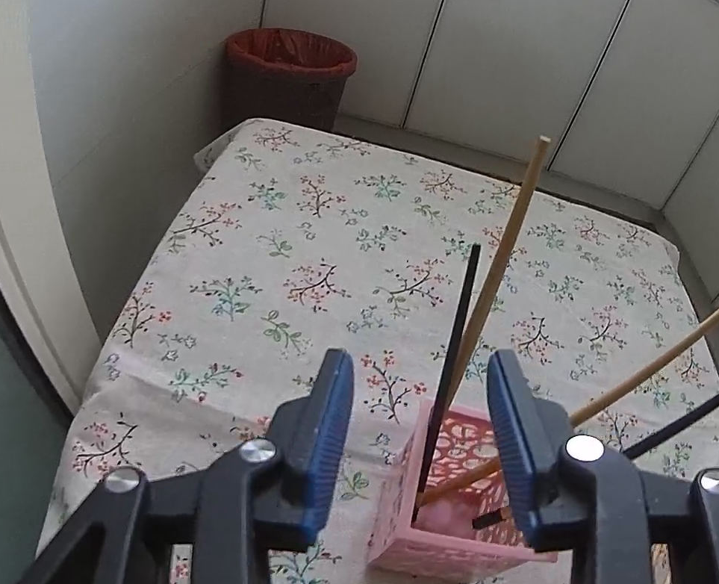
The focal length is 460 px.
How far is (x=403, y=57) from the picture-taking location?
938 mm

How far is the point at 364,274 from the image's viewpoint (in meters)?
0.403

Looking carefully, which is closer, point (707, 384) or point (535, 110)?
point (707, 384)

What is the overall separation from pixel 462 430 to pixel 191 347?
7.91 inches

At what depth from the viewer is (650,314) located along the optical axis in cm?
44.1

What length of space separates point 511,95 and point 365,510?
98.0 cm

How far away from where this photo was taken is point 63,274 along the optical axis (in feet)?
0.984

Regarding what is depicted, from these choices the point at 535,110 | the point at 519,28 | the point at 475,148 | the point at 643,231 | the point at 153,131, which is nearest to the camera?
the point at 643,231

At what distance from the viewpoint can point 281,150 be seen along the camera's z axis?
490 millimetres

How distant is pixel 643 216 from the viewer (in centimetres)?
115.5

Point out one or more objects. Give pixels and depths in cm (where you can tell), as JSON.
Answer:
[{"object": "black chopstick", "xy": [455, 346], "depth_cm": 19.0}, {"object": "dark bin", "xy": [290, 78], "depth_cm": 71.6}, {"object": "table", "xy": [260, 257], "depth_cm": 39.1}, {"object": "pink basket", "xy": [440, 555]}, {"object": "wooden chopstick", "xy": [503, 264]}, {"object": "white cabinets", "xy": [514, 25], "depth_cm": 83.8}]

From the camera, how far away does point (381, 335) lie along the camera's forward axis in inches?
14.35

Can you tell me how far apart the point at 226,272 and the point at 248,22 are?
0.733 metres

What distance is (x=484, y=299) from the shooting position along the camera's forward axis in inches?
7.11

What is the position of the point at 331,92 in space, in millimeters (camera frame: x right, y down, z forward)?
(-59, -363, 786)

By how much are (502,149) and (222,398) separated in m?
0.994

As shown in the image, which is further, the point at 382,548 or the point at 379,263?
the point at 379,263

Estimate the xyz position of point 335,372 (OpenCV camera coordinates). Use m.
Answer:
(-0.006, 0.019, 0.106)
